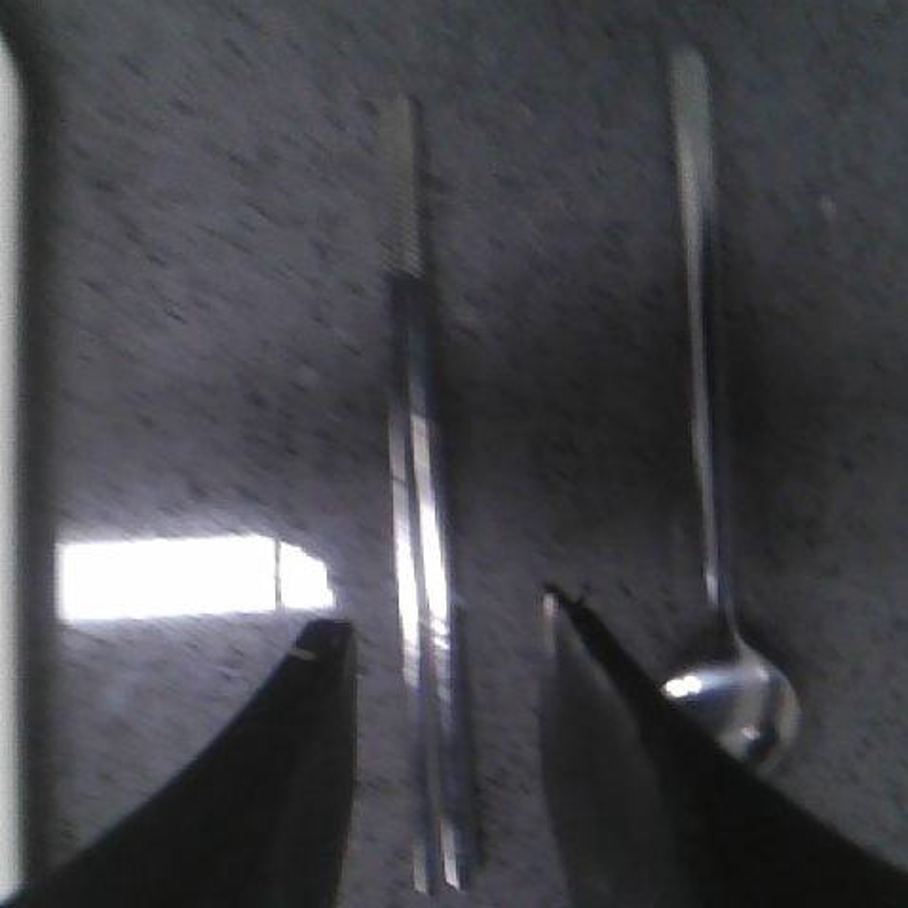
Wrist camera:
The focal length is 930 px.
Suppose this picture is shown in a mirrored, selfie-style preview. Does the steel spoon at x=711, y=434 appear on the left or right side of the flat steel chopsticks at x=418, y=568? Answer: left
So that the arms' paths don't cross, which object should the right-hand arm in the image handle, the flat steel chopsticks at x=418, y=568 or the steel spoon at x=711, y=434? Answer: the steel spoon
